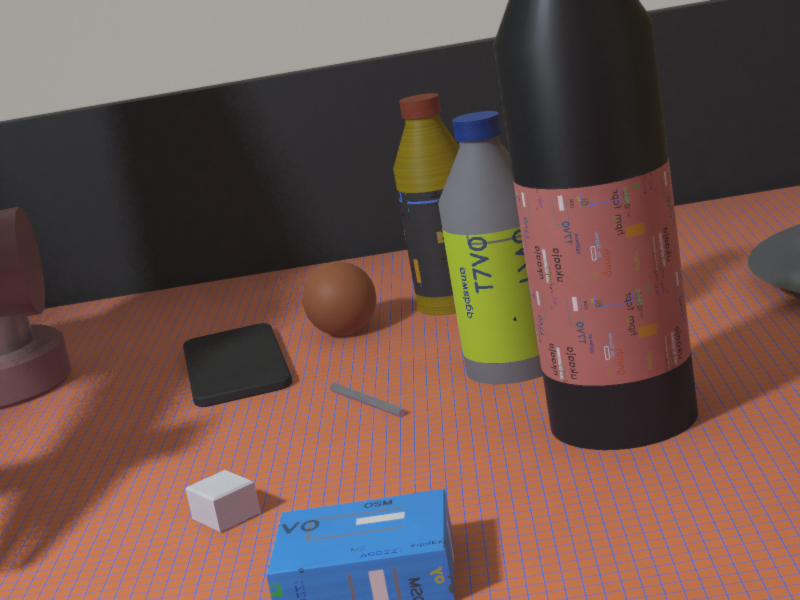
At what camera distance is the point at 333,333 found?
3.571 feet

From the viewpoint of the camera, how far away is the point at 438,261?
43.07 inches

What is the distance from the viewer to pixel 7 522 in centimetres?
86.5

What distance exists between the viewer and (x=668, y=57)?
1.273 metres

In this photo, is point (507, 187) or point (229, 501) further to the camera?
point (507, 187)

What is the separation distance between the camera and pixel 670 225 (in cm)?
79.7

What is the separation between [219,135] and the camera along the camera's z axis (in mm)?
1295

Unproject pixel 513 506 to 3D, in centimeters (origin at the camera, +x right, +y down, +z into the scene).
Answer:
(6.1, 11.1, 76.9)

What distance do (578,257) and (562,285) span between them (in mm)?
20

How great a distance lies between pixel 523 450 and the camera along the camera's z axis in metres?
0.837

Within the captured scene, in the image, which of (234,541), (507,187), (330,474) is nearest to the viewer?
(234,541)

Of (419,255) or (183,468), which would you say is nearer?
(183,468)

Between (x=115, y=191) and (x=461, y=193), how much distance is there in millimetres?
496

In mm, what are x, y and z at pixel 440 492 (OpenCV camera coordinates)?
(21, 99, 733)

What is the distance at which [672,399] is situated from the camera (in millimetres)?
814

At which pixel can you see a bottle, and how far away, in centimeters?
(421, 197), 108.1 centimeters

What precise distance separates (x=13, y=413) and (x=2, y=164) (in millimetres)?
330

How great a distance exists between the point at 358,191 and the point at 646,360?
55.5 centimetres
